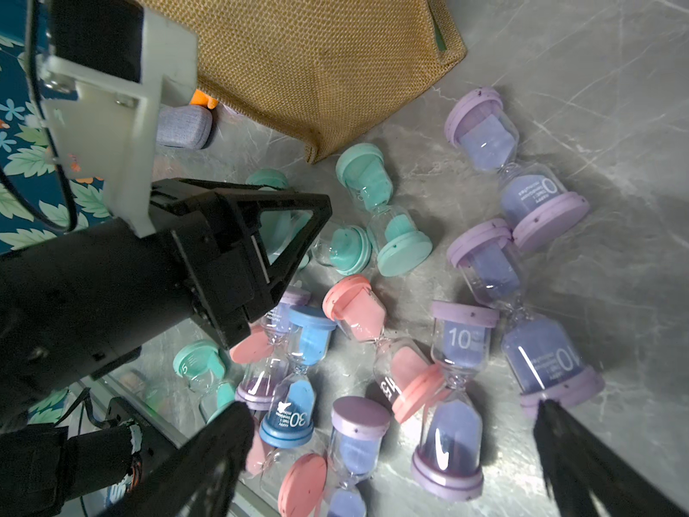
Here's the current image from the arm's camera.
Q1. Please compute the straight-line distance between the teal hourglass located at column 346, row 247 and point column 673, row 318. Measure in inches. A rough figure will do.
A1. 8

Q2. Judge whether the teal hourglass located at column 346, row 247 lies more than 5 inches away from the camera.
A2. Yes.

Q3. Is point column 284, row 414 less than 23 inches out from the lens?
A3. Yes.

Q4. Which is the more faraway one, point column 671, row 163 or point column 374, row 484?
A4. point column 374, row 484

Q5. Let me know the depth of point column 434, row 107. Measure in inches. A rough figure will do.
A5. 10

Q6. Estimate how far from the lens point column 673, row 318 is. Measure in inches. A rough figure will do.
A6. 5

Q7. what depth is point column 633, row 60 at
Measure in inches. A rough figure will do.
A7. 6

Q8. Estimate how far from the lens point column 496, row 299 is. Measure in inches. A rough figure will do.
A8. 7

